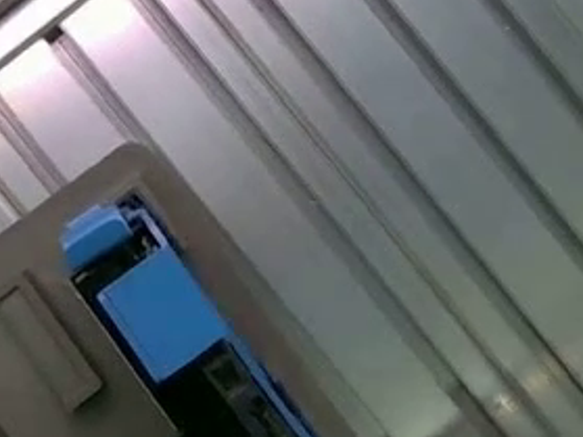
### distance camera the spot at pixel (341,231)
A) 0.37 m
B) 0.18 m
A) 0.37 m

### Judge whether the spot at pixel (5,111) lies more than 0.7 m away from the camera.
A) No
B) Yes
A) No

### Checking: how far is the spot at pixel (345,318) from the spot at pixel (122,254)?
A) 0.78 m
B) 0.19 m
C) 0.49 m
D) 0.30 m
B) 0.19 m

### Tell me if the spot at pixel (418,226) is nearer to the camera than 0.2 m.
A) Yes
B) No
B) No

